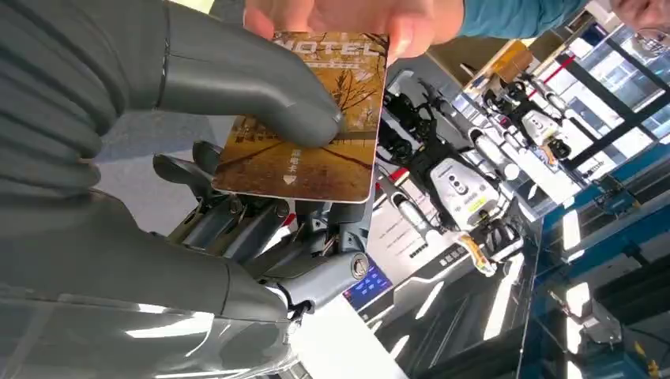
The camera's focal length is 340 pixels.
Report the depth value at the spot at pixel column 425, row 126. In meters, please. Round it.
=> 2.0 m
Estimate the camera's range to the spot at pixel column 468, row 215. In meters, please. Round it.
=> 1.9 m
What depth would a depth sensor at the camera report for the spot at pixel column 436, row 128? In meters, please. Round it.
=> 2.1 m
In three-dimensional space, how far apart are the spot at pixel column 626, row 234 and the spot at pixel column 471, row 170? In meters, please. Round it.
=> 2.5 m
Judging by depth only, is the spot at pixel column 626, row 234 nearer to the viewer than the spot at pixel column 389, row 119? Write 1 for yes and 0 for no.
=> 0
